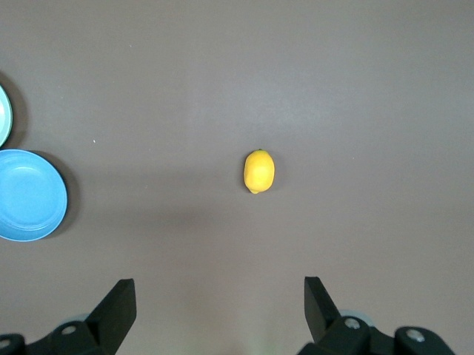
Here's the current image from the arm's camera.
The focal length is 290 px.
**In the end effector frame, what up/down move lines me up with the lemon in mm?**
up 29 millimetres

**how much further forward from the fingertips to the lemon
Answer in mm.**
roughly 401 millimetres

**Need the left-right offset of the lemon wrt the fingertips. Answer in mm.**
right 55 millimetres

